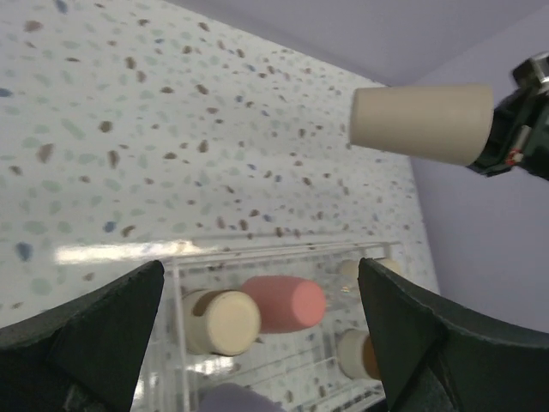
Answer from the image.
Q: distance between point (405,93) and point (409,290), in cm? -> 28.8 cm
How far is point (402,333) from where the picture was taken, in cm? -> 9.8 cm
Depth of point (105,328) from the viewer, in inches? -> 3.7 in
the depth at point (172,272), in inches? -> 17.7 in
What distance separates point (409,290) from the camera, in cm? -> 10.2 cm
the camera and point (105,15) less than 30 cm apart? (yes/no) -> No
